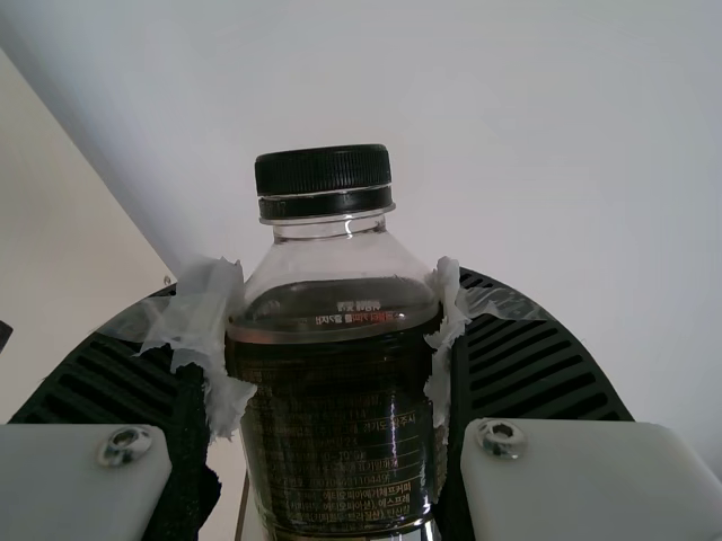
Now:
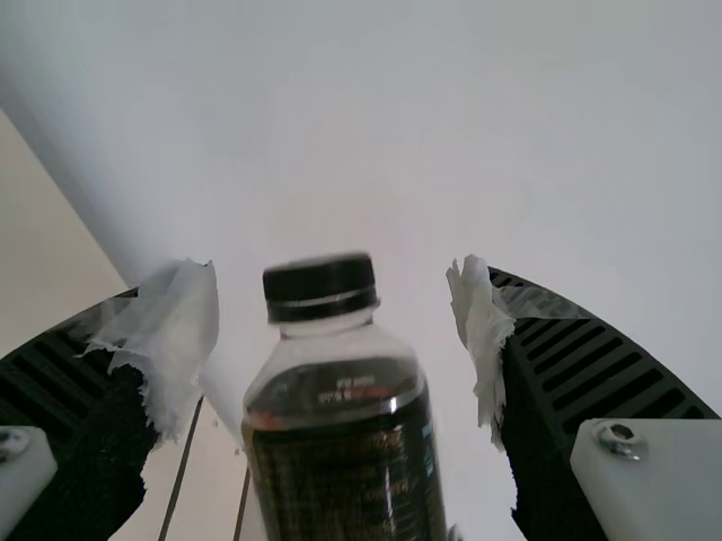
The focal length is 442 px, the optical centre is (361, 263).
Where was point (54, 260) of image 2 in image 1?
[45, 198]
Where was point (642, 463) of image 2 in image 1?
on the gripper
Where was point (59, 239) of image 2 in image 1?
[48, 175]
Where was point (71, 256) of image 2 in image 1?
[63, 194]
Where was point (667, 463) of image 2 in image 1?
on the gripper
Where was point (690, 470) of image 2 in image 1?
on the gripper
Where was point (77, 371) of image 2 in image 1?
on the gripper
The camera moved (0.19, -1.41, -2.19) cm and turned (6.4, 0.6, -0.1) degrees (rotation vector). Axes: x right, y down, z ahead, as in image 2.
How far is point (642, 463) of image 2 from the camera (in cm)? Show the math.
In image 1: it moves with the camera, so can't triangulate
Depth by eye ≈ 6.2 cm
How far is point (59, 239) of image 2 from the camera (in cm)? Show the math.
In image 1: (48, 175)
Lens distortion: small
Without the rotation = (48, 175) rotated by (-6.4, -0.6, 0.1) degrees = (46, 224)
Shift in y = 224 − 239 = -15 px
Pixels from centre = 224 − 263 = -39 px
Depth = (focal length × move down − pixels from centre × move ahead) / shift = (442 × (-1.41) − (-39) × (-2.19)) / (-15) = (-623.22 − 85.41) / (-15) = -708.63 / (-15) = 47.2 cm
